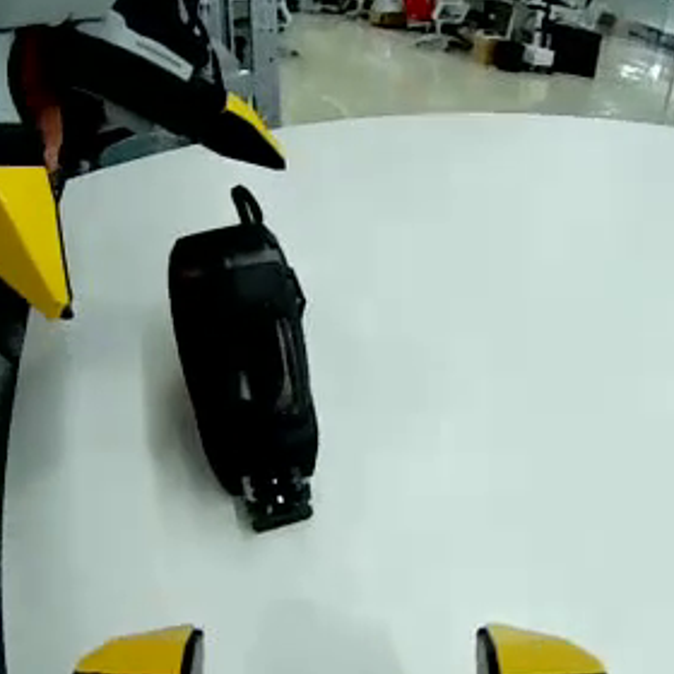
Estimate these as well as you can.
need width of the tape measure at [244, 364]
4.5 cm.
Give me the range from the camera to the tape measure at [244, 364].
17.1 cm.
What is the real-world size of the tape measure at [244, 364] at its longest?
11.5 cm.
